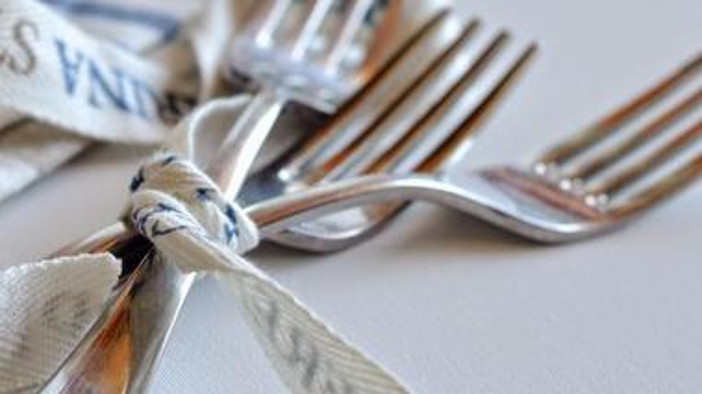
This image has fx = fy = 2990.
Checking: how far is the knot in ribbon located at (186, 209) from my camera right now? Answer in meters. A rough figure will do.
0.52
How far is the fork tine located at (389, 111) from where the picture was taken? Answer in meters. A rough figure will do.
0.59
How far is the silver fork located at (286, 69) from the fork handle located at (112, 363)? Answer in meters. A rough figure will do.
0.12
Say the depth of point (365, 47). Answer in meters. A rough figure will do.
0.62
